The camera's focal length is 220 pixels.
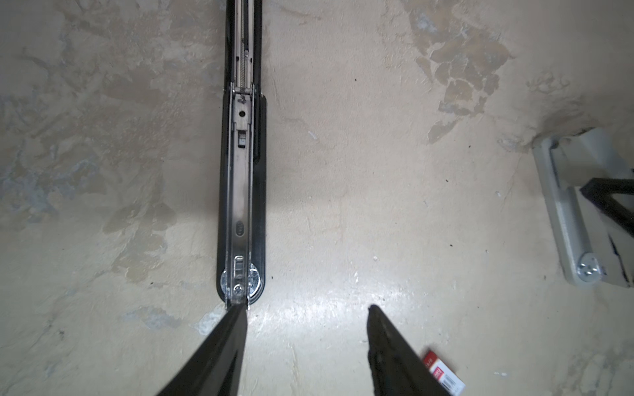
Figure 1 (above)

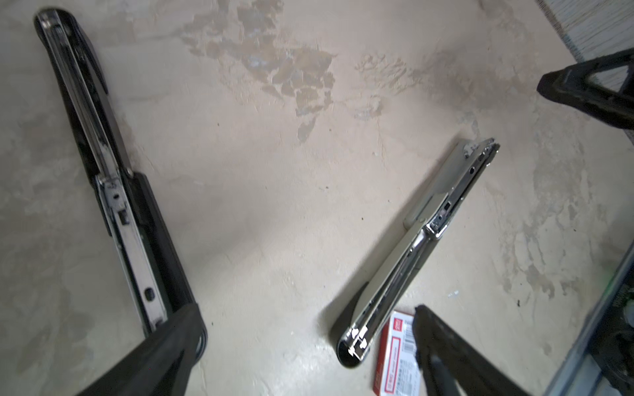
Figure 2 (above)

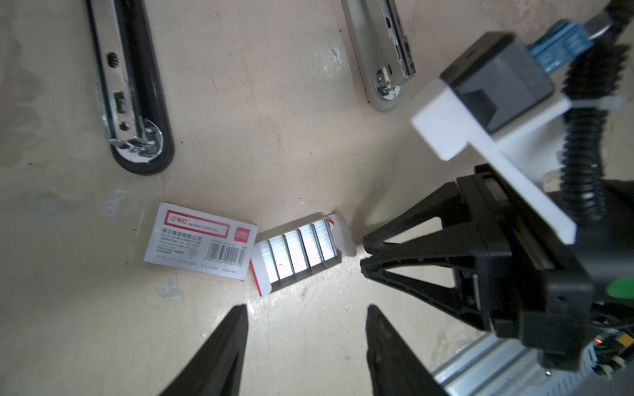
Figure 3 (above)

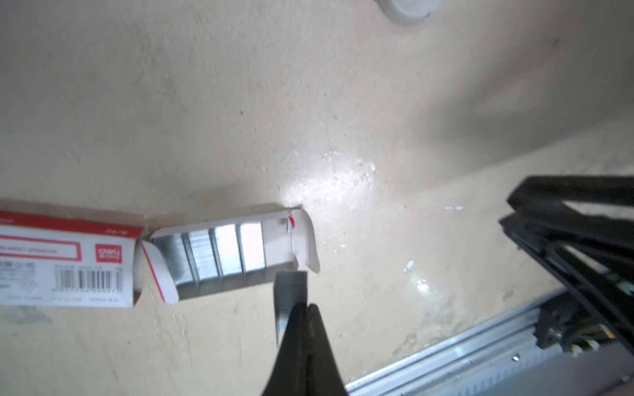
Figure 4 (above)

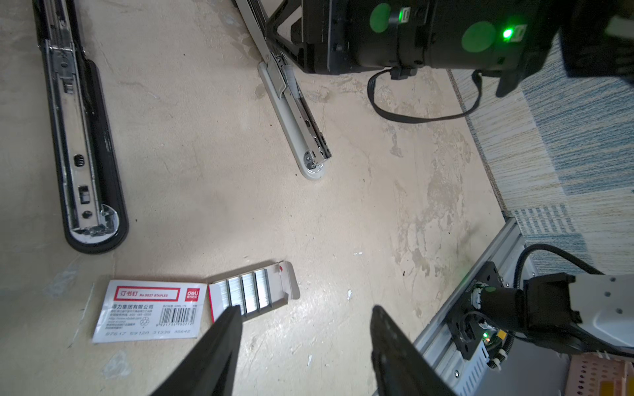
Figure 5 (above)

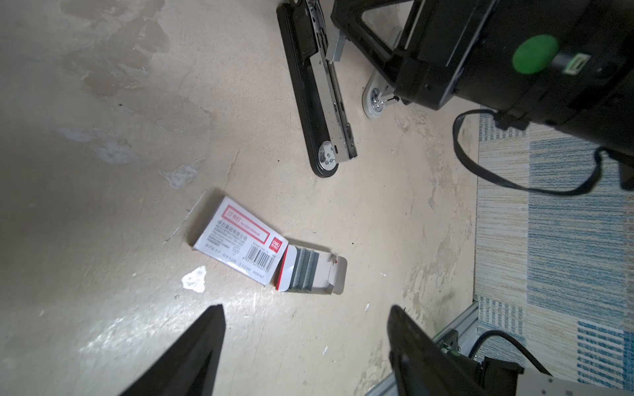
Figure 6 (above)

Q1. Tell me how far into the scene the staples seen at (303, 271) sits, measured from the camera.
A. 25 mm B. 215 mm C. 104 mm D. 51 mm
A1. B. 215 mm

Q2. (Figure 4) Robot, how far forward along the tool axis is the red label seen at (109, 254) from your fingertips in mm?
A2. 18 mm.

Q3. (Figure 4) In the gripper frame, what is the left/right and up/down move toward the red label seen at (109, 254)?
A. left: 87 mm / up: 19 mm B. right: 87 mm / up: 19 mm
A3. A. left: 87 mm / up: 19 mm

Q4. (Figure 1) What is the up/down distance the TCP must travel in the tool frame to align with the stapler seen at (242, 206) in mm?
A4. Up: 14 mm.

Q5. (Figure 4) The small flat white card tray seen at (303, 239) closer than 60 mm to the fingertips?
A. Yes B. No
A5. A. Yes

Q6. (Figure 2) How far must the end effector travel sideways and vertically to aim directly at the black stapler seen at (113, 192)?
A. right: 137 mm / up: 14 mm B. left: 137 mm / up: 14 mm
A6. B. left: 137 mm / up: 14 mm

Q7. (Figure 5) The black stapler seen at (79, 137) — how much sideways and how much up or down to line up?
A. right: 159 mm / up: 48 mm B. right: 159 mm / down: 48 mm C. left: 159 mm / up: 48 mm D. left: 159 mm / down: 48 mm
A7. C. left: 159 mm / up: 48 mm

